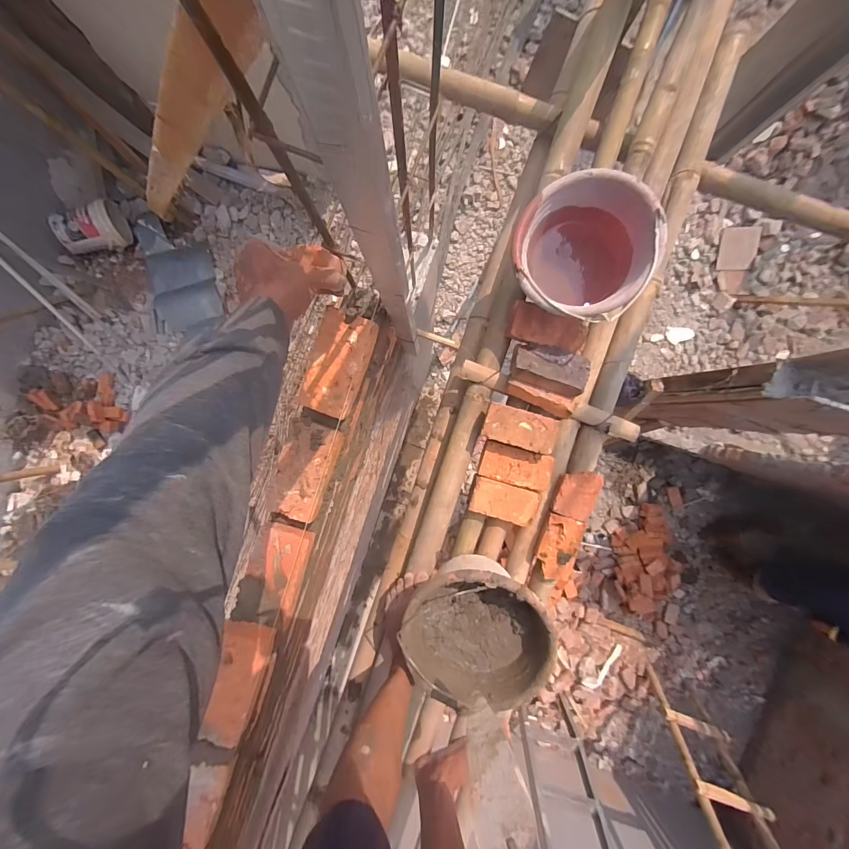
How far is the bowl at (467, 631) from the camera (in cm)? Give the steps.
Opposite edges: (397, 640), (555, 640)
Real size ≈ 31.9 cm
Size in pixels = 555 - 397 = 158 px
Focal length ≈ 370 px
Depth = focal length × real size / size in pixels = 370 × 31.9 / 158 = 74.7 cm
